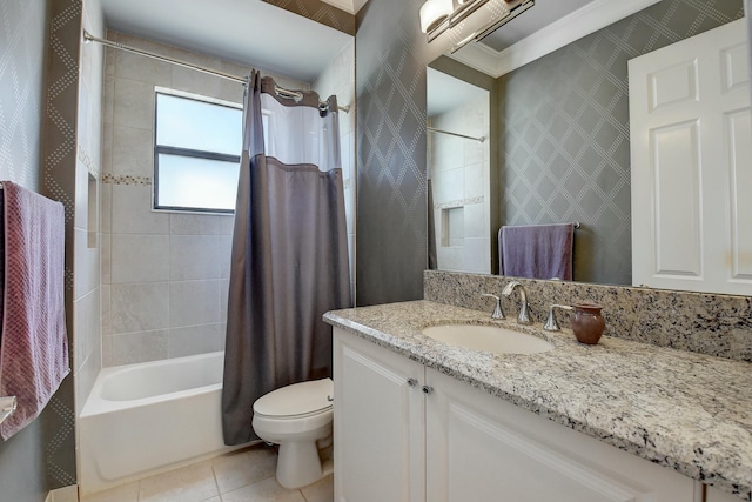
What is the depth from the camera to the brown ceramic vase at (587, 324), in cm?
91.0
